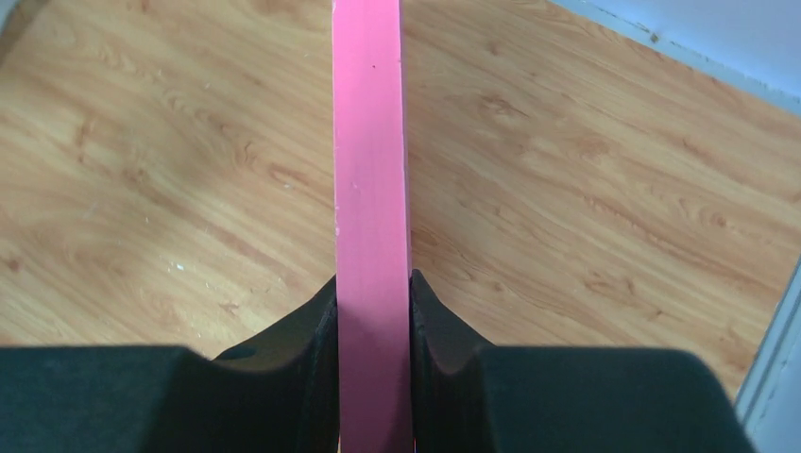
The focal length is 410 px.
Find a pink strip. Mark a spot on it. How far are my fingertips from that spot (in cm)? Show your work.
Where the fingertips would meet: pixel (380, 277), depth ≈ 14.9 cm
Pink strip: pixel (371, 214), depth ≈ 11.1 cm
Ahead = object depth − fingertip depth = 11.1 − 14.9 = -3.8 cm
Right of the fingertips ≈ -0.1 cm
Down from the fingertips ≈ -2.2 cm
Distance = √(ahead² + right² + down²) = √((-3.8)² + (-0.1)² + (-2.2)²) = 4.4 cm
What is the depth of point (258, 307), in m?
0.437
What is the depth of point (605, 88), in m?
0.467
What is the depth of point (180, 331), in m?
0.443
